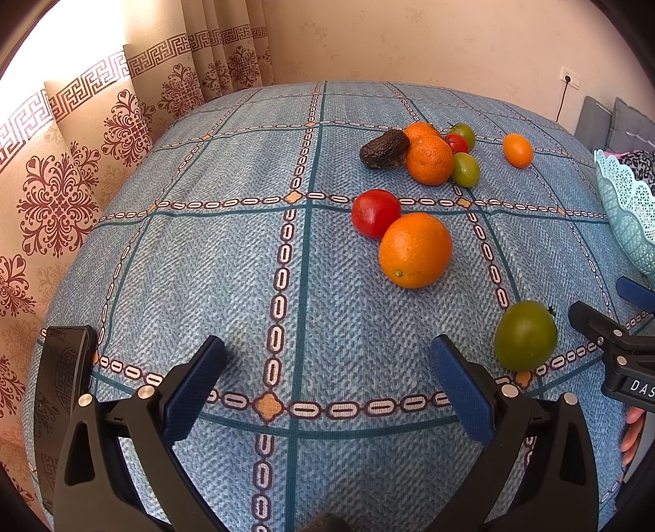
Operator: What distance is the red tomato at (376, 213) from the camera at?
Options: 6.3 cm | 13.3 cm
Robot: 13.3 cm
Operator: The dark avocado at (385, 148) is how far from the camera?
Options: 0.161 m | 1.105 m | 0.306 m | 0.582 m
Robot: 0.161 m
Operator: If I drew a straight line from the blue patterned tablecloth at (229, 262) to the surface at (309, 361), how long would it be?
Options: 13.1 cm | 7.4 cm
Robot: 7.4 cm
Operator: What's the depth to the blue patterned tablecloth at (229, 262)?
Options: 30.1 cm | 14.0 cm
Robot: 14.0 cm
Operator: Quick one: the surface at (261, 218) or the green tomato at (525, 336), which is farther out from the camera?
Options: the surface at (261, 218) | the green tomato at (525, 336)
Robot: the surface at (261, 218)
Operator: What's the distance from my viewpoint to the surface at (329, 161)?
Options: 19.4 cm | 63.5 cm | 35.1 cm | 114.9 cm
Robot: 19.4 cm
